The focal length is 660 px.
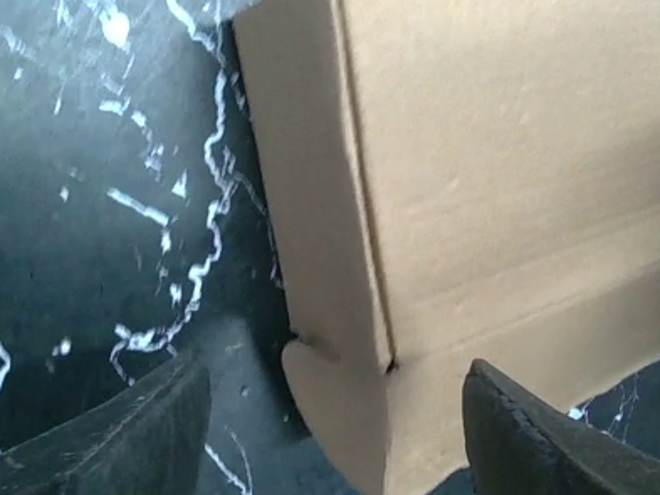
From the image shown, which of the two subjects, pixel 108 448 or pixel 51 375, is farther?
pixel 51 375

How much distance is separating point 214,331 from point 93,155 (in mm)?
58

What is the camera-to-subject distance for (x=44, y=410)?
0.170m

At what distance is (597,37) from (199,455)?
14.5 centimetres

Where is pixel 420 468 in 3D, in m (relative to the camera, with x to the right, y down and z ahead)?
(0.025, 0.060, 0.174)

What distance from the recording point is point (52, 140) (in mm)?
163

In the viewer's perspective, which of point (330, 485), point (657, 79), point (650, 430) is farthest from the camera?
point (650, 430)

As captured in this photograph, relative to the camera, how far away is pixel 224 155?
0.605ft

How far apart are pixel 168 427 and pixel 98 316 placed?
0.066 meters

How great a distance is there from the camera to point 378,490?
17.2 cm

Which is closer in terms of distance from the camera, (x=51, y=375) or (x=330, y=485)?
(x=51, y=375)

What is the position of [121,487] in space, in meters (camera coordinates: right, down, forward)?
(-0.030, 0.034, 0.092)

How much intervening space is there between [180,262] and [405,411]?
0.073 meters

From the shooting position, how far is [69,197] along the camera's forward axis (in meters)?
0.167

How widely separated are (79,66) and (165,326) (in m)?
0.070

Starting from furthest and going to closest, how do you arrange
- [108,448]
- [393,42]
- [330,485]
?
[330,485], [393,42], [108,448]

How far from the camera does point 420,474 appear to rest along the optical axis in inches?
6.89

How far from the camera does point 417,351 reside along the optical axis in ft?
0.524

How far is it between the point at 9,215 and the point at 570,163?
0.471 ft

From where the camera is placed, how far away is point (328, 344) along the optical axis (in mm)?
178

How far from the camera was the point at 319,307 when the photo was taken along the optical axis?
0.583ft

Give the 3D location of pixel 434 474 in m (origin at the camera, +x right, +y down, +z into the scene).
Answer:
(0.029, 0.063, 0.178)

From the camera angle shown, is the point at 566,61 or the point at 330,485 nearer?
the point at 566,61
